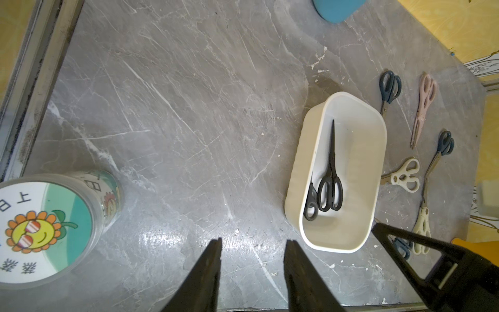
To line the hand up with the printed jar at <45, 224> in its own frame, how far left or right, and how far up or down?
Shift 0.165 meters left and 0.025 meters down.
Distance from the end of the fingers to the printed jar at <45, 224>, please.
0.171 meters from the fingertips.
